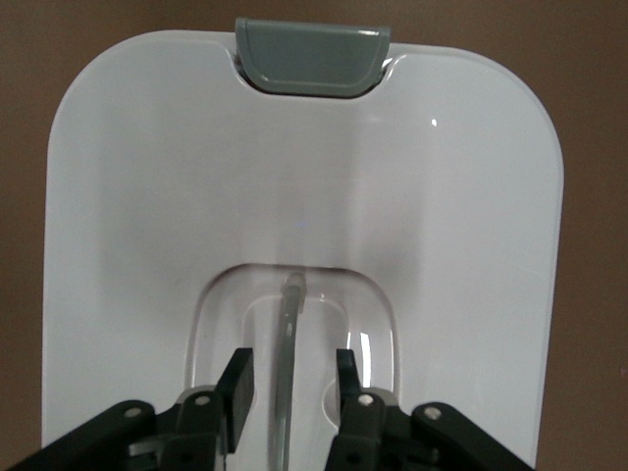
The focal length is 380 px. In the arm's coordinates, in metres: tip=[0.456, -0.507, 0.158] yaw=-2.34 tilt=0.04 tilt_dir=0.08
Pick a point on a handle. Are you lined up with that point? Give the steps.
Handle: pixel (287, 343)
Spot straight below the gripper: (294, 378)
Offset right in the picture ≈ -0.004 m
Offset up in the picture ≈ 0.016 m
Picture right, in the arm's axes = (cos(yaw), sin(yaw)) = (cos(-2.34), sin(-2.34)) = (-0.696, -0.718)
Picture up, in the arm's axes = (-sin(yaw), cos(yaw)) = (0.718, -0.696)
Move = offset right * picture right + offset up * picture up = -0.004 * (-0.696, -0.718) + 0.016 * (0.718, -0.696) = (0.014, -0.008) m
Target = tip + move = (0.456, -0.507) + (0.014, -0.008) = (0.470, -0.515) m
Distance to move = sqrt(0.014^2 + (-0.008)^2) = 0.016 m
Lined up (within 0.02 m)? 0.016 < 0.02, so yes
